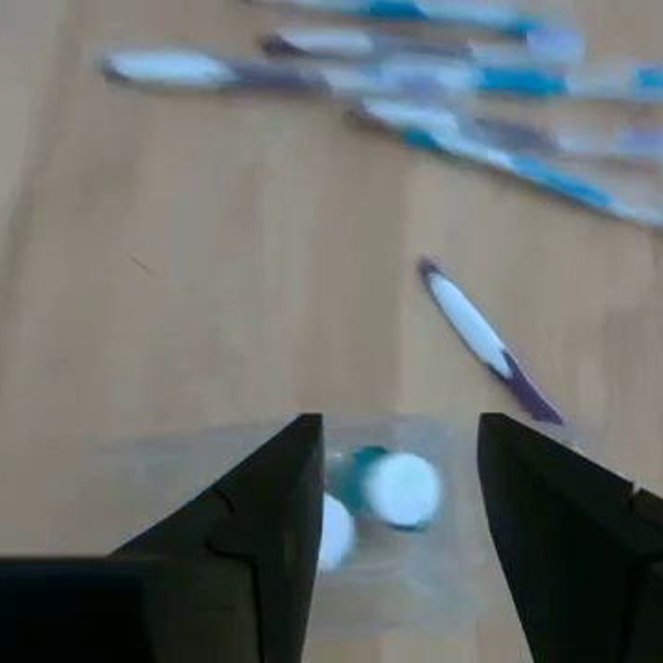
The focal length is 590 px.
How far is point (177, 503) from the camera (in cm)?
26.7
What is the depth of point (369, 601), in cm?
26.7
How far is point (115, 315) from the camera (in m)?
0.281
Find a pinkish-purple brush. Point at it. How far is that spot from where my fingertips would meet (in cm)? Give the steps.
Where the fingertips would meet: pixel (401, 434), depth ≈ 10.9 cm
Pinkish-purple brush: pixel (483, 345), depth ≈ 29.7 cm
Ahead = object depth − fingertip depth = 29.7 − 10.9 = 18.8 cm
Right of the fingertips ≈ 5.9 cm
Down from the fingertips ≈ -1.3 cm
Straight-line distance = √(ahead² + right² + down²) = √(18.8² + 5.9² + (-1.3)²) = 19.7 cm
